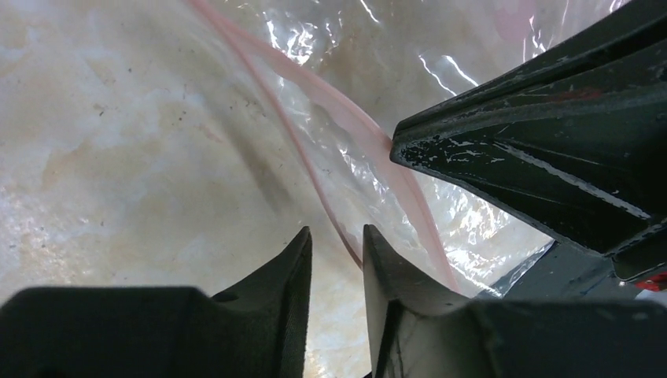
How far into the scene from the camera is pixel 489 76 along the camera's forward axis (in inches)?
7.43

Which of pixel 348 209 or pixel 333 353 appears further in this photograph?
pixel 333 353

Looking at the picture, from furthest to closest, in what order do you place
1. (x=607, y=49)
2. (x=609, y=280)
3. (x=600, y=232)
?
(x=609, y=280)
(x=600, y=232)
(x=607, y=49)

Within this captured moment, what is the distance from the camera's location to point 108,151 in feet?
0.409

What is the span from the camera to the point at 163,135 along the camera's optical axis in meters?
0.131

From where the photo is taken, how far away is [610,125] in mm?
91

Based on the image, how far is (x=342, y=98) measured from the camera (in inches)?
6.17

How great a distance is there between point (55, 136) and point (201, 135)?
0.048 meters

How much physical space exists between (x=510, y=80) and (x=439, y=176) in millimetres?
39

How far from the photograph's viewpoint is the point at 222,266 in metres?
0.153

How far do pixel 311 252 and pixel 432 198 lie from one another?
0.340 feet

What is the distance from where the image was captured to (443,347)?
0.035 metres

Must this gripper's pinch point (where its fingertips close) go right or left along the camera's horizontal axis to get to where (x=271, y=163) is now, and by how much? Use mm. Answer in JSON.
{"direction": "left", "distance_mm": 30}

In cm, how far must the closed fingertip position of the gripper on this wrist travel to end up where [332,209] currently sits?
2.2

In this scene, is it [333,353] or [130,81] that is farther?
[333,353]

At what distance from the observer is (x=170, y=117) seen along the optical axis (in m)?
0.130

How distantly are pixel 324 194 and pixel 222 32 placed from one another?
8.1 centimetres

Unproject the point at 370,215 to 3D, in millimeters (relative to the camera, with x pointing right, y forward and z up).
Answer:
(16, 179, -14)

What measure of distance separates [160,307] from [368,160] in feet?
0.468

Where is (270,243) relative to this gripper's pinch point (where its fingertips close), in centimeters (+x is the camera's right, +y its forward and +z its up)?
(-3.2, 1.1, -0.6)

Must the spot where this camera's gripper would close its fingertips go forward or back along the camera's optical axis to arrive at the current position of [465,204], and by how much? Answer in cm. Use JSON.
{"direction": "forward", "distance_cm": 5.6}

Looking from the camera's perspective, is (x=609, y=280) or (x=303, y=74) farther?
(x=609, y=280)

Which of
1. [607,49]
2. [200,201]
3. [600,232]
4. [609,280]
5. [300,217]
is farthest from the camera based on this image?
[609,280]

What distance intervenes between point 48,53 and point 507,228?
24.9 centimetres

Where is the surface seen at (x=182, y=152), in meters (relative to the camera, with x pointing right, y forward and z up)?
(-0.062, 0.135, 0.015)

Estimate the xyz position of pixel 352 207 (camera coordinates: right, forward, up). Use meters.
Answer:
(0.007, 0.174, -0.009)

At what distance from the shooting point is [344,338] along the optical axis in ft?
0.634
